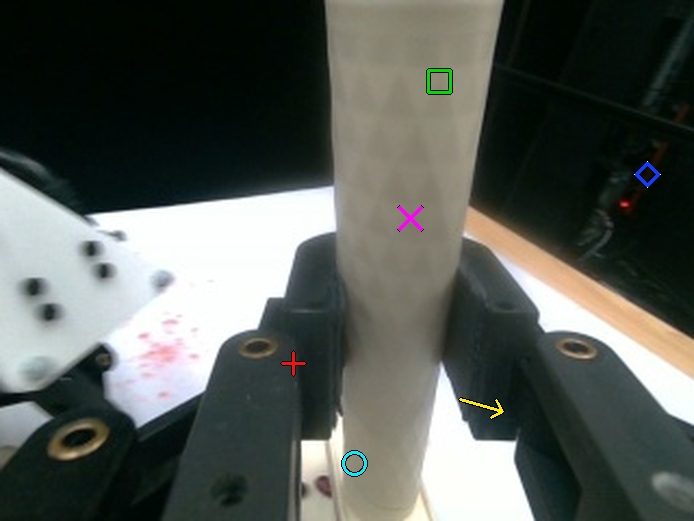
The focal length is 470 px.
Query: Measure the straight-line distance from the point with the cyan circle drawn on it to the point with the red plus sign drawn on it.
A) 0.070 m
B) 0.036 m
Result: A
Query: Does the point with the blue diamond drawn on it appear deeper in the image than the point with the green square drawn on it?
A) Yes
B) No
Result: A
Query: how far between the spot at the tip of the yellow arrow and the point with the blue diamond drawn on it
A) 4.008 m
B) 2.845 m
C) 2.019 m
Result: C
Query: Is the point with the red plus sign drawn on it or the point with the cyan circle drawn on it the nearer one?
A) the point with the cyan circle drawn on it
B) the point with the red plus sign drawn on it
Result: B
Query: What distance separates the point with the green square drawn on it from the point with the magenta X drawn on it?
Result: 0.021 m
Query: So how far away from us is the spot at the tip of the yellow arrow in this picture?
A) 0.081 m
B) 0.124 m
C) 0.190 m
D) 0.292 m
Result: A
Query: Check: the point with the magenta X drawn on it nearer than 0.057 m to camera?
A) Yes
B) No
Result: B
